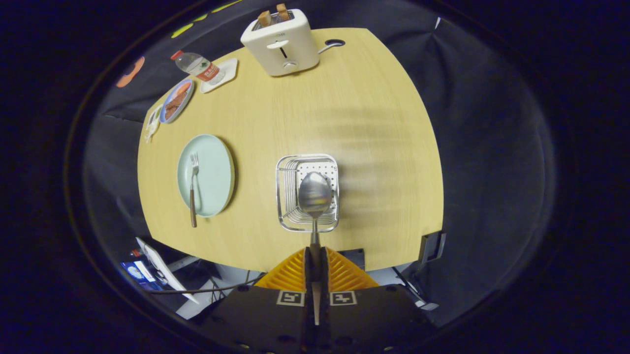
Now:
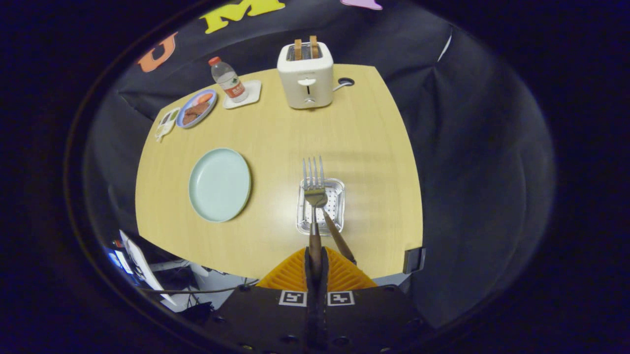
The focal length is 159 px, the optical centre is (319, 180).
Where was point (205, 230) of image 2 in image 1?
[202, 224]
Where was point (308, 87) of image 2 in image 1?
[282, 50]
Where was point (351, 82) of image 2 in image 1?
[341, 43]
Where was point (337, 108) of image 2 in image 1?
[326, 68]
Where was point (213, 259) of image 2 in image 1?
[216, 254]
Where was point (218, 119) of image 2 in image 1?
[197, 106]
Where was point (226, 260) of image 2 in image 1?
[228, 254]
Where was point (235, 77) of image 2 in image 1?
[204, 62]
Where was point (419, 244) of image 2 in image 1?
[438, 227]
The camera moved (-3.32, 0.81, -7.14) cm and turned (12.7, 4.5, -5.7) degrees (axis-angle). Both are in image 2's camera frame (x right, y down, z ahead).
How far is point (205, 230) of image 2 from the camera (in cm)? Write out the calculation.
Match in image 1: (202, 224)
Lens distortion: too large to triangulate
Estimated depth ≈ 32.7 cm
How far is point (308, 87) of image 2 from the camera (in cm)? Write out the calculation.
Match in image 1: (282, 50)
Lens distortion: too large to triangulate
Estimated depth ≈ 30.1 cm
